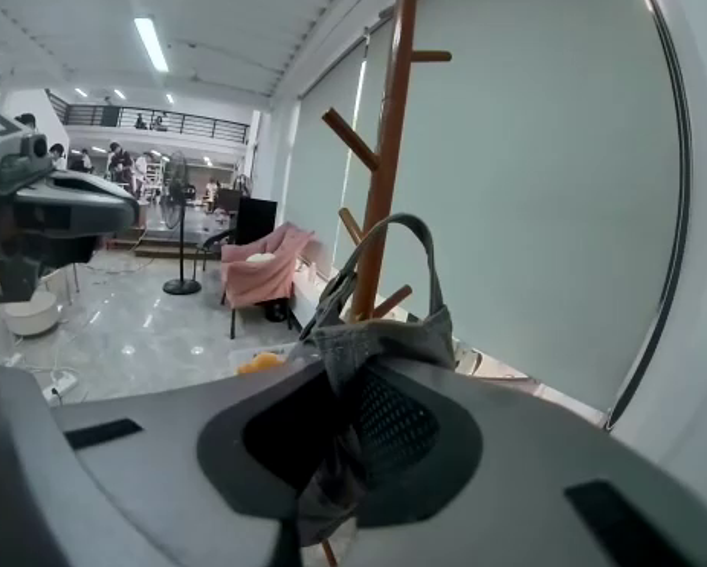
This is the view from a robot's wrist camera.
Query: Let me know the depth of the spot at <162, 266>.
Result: About 2.80 m from the camera.
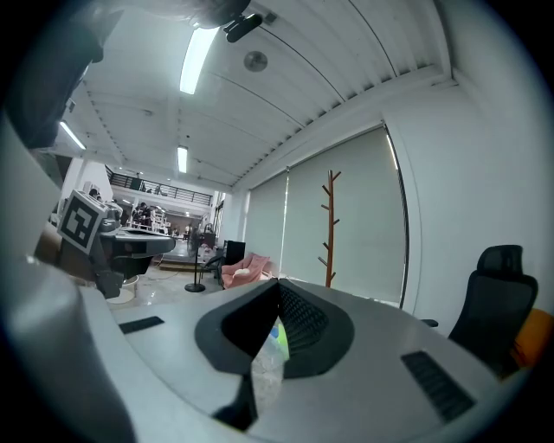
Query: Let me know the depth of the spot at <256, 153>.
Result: About 2.86 m from the camera.
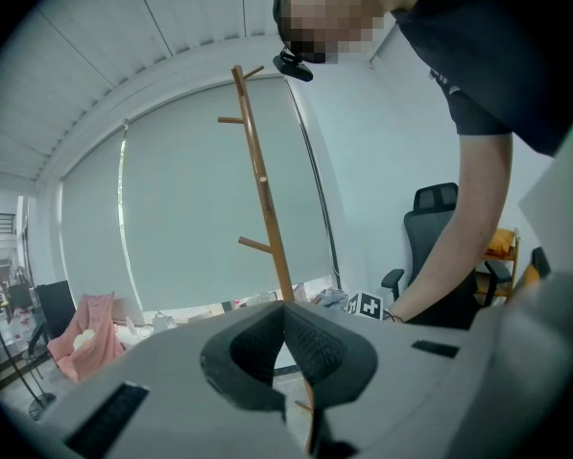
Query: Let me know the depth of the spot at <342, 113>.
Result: About 0.93 m from the camera.
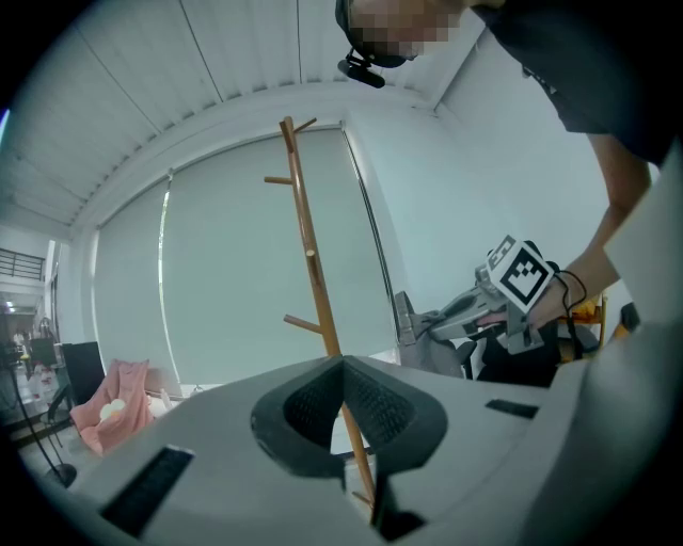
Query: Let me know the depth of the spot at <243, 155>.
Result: About 1.16 m from the camera.
